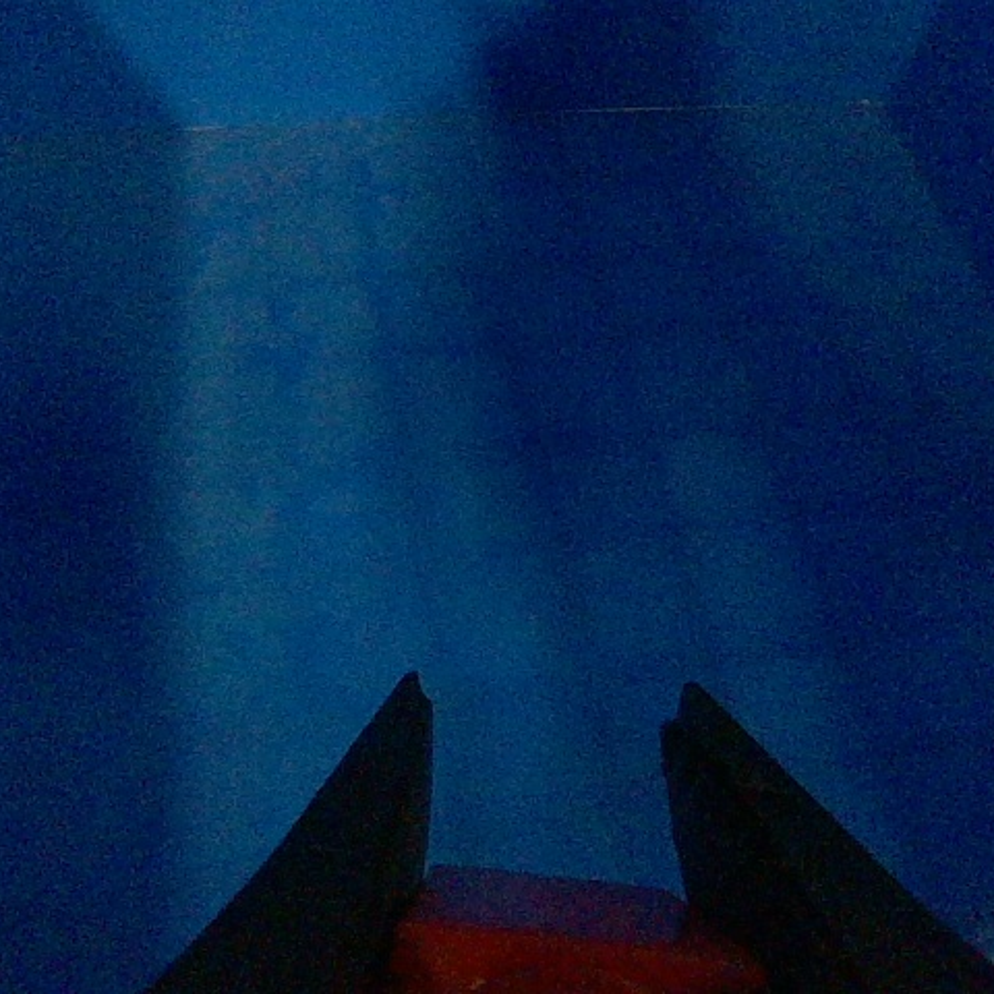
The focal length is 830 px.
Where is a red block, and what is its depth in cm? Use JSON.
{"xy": [483, 930], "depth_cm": 7.0}
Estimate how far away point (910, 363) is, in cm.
26.6
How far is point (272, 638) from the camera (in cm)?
20.2
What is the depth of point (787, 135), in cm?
29.1
